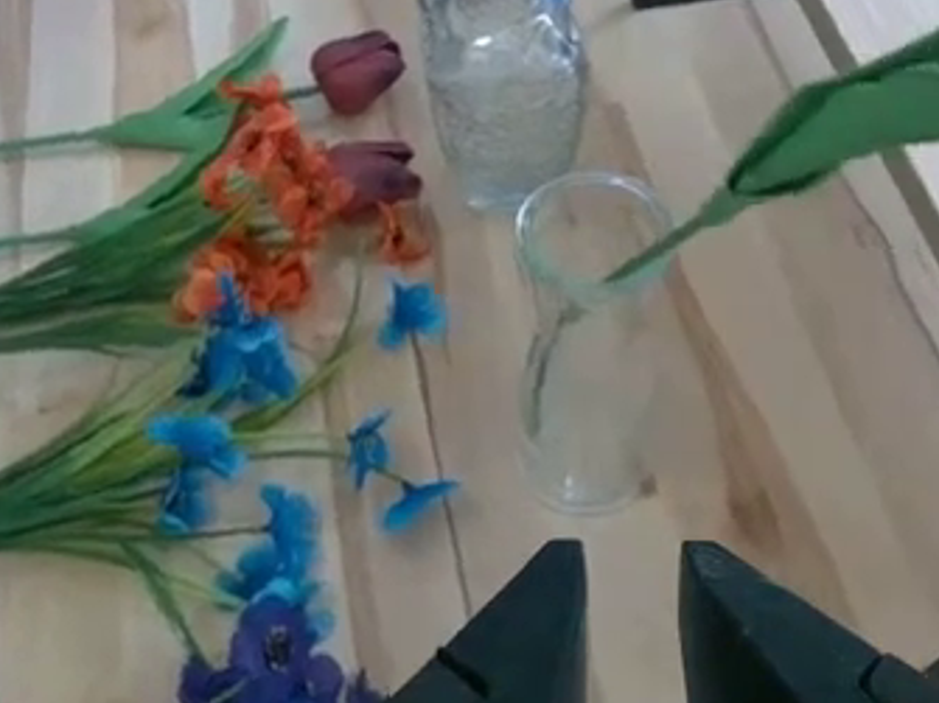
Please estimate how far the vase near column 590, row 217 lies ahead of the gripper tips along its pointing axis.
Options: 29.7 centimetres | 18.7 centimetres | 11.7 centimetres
18.7 centimetres
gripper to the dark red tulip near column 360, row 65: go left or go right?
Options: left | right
left
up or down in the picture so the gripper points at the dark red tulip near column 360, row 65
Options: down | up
up
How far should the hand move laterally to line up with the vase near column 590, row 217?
left: 0.3 centimetres
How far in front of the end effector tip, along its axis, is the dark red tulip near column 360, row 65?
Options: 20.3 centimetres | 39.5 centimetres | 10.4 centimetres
39.5 centimetres
